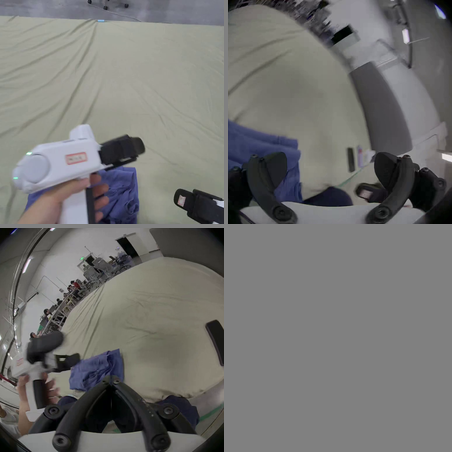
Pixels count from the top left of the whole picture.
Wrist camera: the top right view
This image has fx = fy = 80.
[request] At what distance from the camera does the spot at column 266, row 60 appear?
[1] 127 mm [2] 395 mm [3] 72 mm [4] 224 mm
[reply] 4
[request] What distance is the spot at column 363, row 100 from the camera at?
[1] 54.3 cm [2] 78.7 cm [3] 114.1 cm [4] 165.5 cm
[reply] 3
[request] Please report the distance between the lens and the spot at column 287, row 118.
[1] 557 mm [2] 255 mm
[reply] 2
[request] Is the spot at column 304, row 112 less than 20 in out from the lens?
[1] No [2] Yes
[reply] 2
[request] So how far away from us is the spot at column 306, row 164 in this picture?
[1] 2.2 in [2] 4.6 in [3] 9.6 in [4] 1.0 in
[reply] 3
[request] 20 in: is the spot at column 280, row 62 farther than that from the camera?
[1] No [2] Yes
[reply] 1
